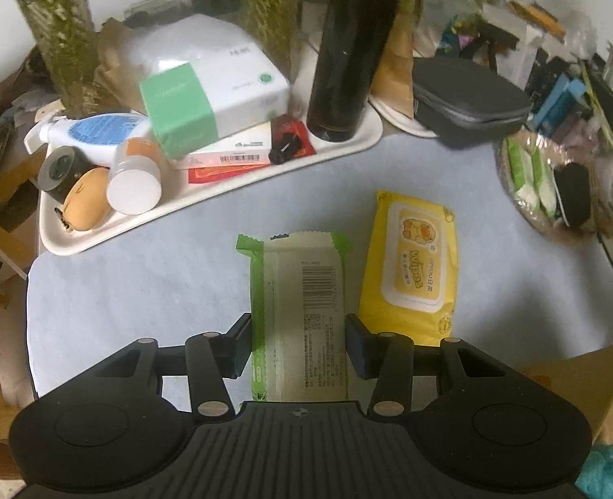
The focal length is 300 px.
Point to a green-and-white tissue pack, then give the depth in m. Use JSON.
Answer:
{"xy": [303, 301], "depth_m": 0.142}

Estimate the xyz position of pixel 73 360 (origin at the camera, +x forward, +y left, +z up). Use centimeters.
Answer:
(19.7, 21.7, -10.3)

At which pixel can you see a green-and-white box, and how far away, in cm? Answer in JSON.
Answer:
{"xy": [206, 101], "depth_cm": 22.7}

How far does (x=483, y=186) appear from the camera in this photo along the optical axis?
33.9cm

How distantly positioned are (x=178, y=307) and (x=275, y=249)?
0.135 metres

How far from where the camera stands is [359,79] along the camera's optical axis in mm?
260

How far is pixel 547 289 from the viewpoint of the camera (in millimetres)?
288

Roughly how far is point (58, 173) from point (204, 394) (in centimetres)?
30.8

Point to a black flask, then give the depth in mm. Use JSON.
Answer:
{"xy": [348, 61], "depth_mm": 238}

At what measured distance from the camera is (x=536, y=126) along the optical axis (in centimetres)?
44.0

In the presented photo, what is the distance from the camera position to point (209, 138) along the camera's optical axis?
0.840 feet

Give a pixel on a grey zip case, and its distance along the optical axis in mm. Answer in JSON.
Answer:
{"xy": [470, 97], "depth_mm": 298}

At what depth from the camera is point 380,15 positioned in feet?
0.629

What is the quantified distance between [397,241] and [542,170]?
0.969ft

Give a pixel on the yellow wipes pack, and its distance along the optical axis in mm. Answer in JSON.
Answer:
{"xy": [413, 266], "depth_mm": 237}

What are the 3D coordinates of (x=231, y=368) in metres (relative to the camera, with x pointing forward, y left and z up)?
(0.106, 0.029, -0.046)

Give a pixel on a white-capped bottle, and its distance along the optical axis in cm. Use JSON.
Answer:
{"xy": [137, 177], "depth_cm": 22.1}

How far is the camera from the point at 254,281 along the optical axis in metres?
0.143

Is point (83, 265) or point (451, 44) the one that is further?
point (451, 44)

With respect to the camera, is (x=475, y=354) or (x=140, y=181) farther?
(x=140, y=181)

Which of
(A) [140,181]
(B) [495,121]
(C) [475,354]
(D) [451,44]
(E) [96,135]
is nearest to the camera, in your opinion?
(C) [475,354]

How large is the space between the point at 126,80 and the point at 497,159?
50.1cm

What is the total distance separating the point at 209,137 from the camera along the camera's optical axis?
0.840ft
